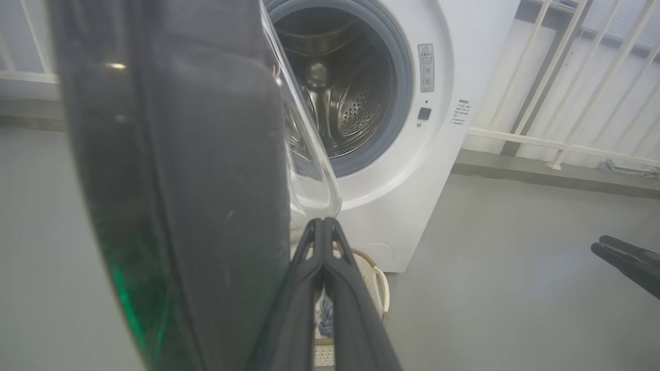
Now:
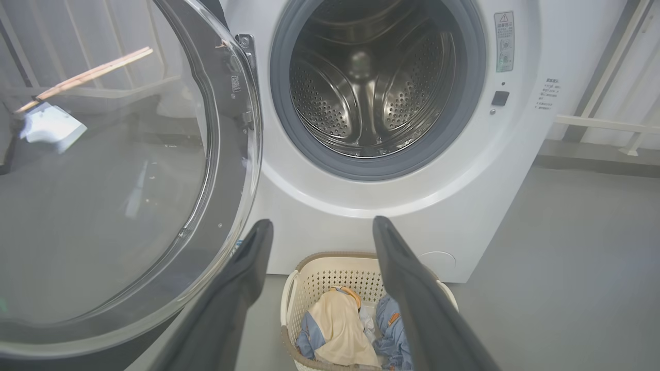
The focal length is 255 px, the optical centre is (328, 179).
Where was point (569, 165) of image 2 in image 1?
[504, 175]
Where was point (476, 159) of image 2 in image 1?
[407, 163]
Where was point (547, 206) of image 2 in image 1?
[481, 210]
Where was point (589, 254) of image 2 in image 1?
[510, 251]
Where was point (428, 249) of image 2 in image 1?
[370, 241]
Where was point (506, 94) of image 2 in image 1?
[429, 110]
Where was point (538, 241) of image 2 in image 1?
[469, 240]
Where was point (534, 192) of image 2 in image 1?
[471, 198]
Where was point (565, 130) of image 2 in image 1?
[503, 145]
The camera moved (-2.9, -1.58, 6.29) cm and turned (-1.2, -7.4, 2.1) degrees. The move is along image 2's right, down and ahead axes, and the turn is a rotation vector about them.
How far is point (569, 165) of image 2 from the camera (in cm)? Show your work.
Match in image 1: (504, 175)
Lens distortion: too large to triangulate
Depth by eye: about 119.3 cm
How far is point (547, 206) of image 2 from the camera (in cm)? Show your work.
Match in image 1: (481, 210)
Lens distortion: too large to triangulate
Depth by eye: about 93.0 cm
